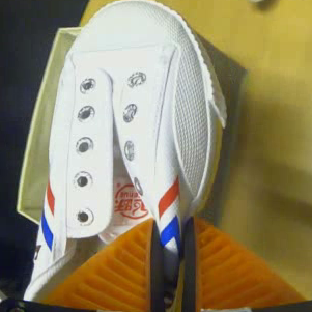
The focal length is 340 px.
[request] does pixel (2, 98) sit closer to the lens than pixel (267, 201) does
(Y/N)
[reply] N.
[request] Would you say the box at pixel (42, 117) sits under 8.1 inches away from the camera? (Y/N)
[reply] N.
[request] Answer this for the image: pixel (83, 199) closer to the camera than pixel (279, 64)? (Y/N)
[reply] Y.
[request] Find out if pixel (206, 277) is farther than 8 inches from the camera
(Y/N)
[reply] N.
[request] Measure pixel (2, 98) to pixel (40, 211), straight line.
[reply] approx 27.9 inches
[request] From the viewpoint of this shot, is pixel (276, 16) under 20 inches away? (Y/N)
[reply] Y.
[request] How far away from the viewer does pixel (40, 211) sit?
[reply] The depth is 15.5 inches.
